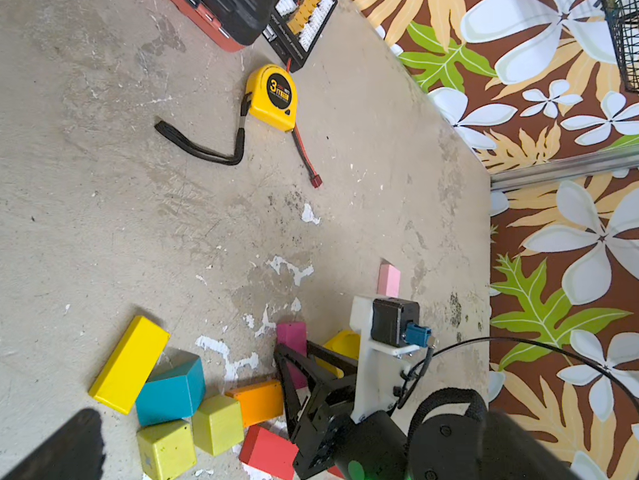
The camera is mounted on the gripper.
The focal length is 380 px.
Query: In the picture, is the yellow brick at (117, 388) further left or further right than the orange block at (260, 398)?
Result: left
Query: Hey, are your fingertips off to the left of the teal block at (174, 390)? (Y/N)
Result: N
Query: If the camera-carrying gripper advances 82 mm, do the fingertips stop short of the point even with the teal block at (174, 390)? (Y/N)
Result: Y
